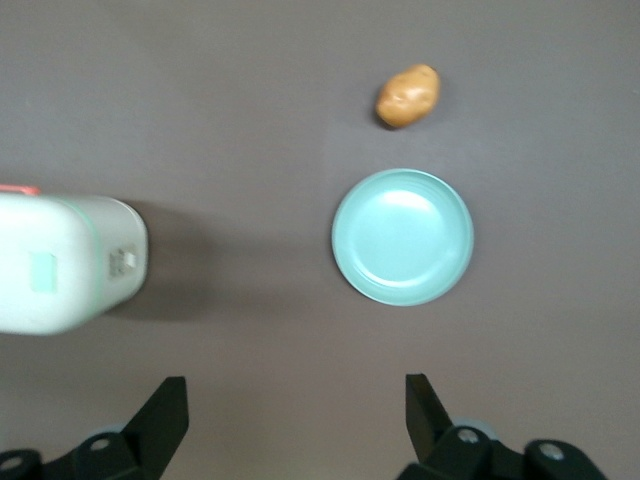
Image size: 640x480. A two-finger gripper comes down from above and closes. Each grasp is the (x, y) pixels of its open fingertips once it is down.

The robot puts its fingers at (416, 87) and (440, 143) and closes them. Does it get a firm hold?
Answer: No

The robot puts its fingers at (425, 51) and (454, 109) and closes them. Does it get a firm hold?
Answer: No

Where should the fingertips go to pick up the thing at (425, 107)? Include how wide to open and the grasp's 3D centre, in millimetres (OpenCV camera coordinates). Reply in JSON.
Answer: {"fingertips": [[393, 71], [421, 126]], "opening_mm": 85, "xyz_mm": [116, -196, 534]}

